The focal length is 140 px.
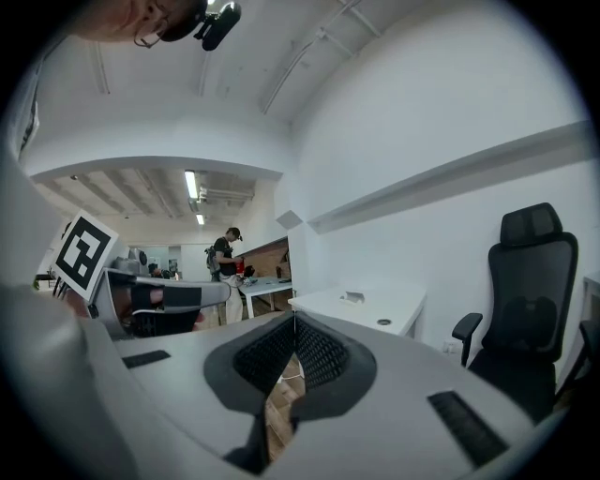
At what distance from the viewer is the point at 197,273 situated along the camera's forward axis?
499.2 centimetres

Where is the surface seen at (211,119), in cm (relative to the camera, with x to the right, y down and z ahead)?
(-108.4, -148.3, 125.7)

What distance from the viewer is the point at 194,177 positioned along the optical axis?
7.661 feet

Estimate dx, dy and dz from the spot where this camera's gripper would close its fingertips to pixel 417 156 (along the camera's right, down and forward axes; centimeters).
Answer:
(71.8, -55.9, 52.4)

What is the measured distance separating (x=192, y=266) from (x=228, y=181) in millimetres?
4003

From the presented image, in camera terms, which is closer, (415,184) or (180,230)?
(415,184)

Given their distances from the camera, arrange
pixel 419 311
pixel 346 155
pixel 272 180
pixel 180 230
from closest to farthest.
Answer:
pixel 419 311, pixel 346 155, pixel 272 180, pixel 180 230

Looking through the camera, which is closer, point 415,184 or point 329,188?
point 415,184

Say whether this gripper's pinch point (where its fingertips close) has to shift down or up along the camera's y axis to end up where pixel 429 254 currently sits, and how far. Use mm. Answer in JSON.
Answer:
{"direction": "down", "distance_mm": 42}

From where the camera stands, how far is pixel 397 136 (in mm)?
706

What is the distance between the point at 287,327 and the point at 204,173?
151.33 inches

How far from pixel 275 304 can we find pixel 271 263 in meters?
0.88

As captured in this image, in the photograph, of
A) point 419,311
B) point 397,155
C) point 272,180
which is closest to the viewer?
point 419,311

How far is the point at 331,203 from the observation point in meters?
1.26

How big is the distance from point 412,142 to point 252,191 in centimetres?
354.4

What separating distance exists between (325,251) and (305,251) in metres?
0.23

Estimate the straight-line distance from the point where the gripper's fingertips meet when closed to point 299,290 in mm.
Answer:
1646

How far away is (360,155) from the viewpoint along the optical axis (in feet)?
3.18

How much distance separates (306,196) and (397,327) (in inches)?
57.06

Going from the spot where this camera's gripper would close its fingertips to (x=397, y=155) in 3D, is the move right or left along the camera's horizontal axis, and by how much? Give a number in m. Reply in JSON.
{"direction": "right", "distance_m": 0.644}

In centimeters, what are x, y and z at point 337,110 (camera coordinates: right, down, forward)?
(38.4, -129.8, 109.6)

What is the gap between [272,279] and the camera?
224.0 centimetres

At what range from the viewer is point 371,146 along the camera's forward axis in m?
0.88

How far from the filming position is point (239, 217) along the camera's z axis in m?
4.82

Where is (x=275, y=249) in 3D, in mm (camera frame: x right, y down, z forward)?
(-483, 198, 2770)

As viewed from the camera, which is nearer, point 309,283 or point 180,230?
point 309,283

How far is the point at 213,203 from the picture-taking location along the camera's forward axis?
4.06m
